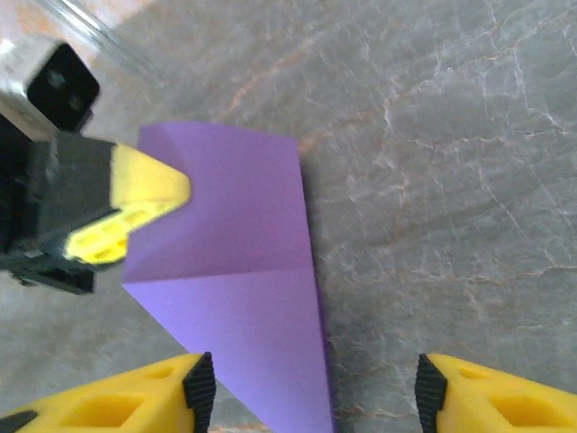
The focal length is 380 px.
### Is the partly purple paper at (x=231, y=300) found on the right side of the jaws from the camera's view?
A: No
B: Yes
A

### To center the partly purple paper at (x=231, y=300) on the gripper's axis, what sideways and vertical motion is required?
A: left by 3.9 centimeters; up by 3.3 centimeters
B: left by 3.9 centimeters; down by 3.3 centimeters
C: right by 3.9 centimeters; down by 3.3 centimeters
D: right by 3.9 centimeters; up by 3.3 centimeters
B

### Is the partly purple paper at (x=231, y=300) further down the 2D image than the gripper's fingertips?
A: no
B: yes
A

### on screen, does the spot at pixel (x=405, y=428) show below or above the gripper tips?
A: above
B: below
B

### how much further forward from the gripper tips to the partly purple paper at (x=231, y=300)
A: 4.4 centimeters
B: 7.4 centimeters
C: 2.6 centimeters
B

